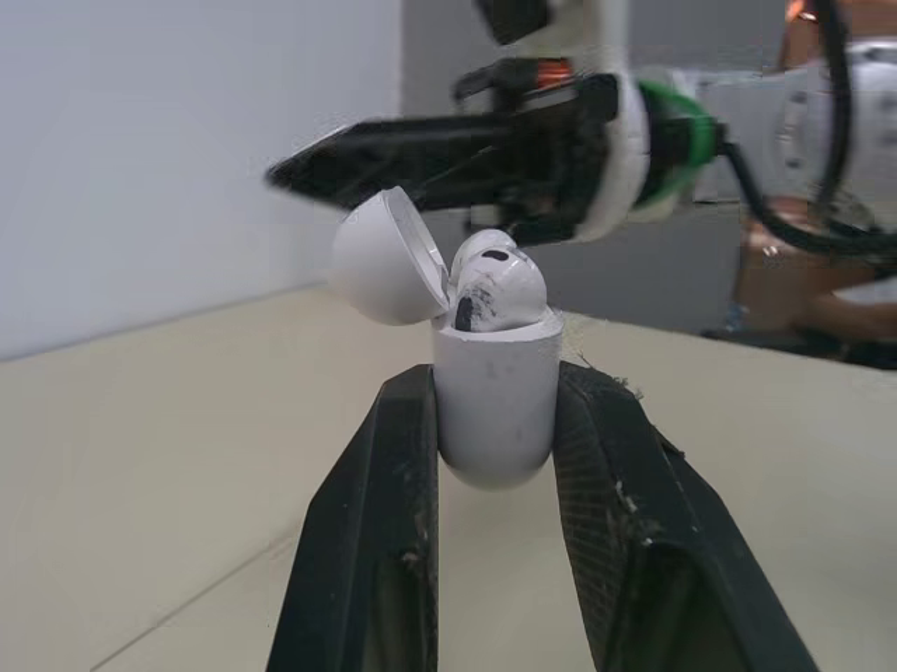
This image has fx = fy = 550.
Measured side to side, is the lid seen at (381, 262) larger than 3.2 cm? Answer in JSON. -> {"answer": false}
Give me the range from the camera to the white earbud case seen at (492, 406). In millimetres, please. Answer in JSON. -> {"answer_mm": 82}
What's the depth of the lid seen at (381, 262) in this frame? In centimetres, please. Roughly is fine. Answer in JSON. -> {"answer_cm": 8}
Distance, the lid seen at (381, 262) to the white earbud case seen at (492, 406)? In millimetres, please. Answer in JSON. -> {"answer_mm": 27}
